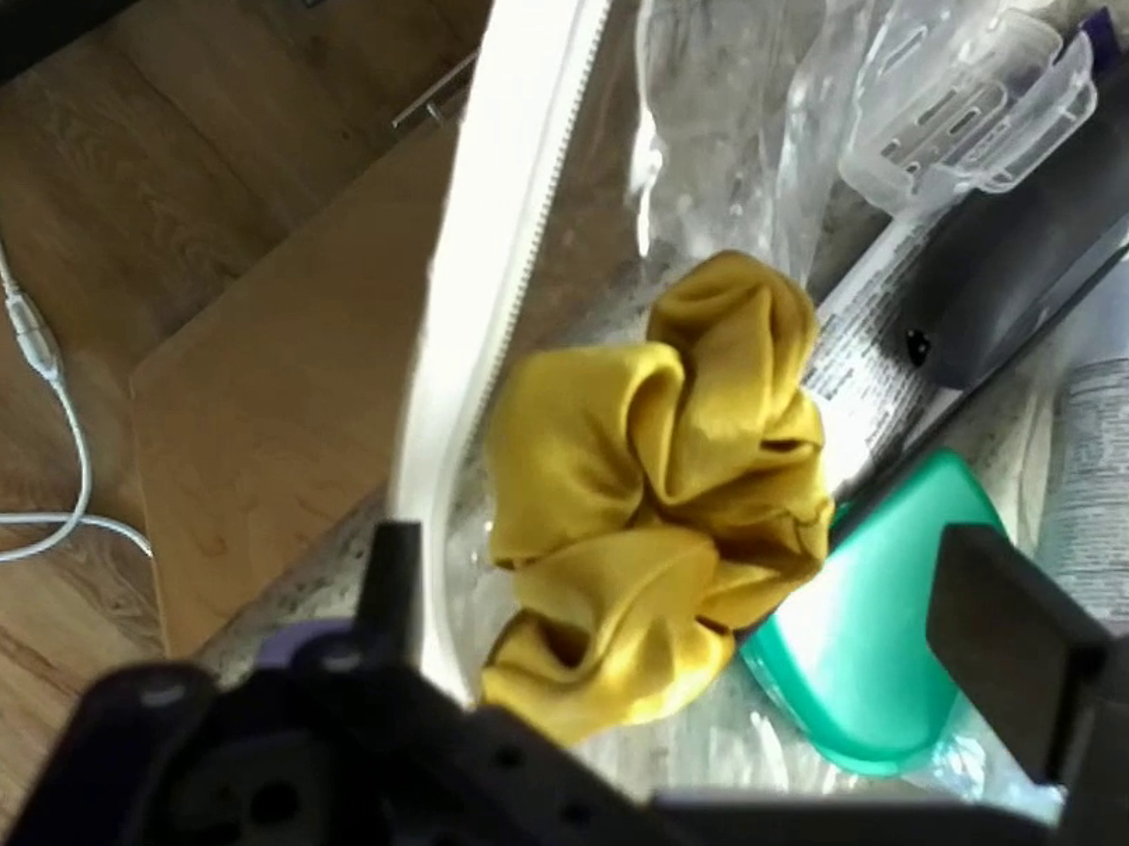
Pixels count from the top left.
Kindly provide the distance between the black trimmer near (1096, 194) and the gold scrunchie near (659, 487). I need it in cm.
Approximately 15.6 cm
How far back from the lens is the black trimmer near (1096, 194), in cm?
Approximately 25.2 cm
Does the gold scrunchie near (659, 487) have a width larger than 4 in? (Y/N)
N
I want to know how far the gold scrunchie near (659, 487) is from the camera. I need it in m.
Approximately 0.178 m
